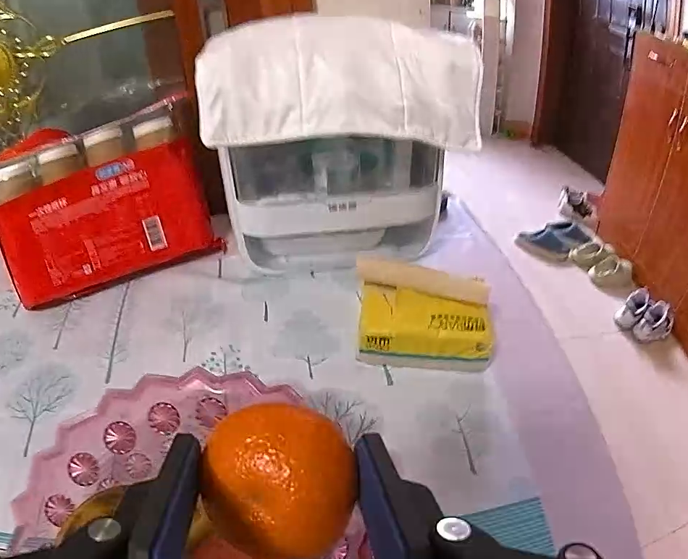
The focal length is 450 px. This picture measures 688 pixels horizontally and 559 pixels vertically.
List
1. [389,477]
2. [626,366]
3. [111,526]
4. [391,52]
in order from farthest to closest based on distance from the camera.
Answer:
[626,366] → [391,52] → [389,477] → [111,526]

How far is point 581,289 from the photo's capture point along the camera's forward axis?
66.16 inches

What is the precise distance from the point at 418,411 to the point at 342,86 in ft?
1.047

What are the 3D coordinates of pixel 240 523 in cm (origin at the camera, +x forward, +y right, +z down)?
(9.2, -2.3, 5.8)

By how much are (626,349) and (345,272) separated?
4.596 ft

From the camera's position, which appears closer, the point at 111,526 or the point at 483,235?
the point at 111,526

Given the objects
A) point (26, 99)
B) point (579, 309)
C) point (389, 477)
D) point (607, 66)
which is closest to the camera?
point (389, 477)

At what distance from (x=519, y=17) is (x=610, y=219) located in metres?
1.741

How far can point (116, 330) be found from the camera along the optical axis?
1.581 feet

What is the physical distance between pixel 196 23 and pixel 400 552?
63.6 centimetres

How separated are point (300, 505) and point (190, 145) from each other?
563 millimetres

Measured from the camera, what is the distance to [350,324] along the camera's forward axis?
49.3cm

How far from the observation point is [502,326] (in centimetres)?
49.1

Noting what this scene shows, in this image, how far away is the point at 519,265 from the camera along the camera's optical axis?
1.795 metres

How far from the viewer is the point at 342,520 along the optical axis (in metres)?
0.099

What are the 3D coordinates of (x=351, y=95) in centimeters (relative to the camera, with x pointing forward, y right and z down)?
(40.6, 1.2, -18.0)

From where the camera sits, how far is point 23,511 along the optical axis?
0.777ft

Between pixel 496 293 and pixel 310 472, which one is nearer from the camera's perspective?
pixel 310 472

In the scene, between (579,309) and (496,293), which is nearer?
(496,293)

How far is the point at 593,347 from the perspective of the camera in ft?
4.699

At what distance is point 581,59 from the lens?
237.9 cm

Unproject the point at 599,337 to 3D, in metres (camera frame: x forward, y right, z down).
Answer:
(1.474, 0.980, 0.189)

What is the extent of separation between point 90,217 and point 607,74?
2884mm
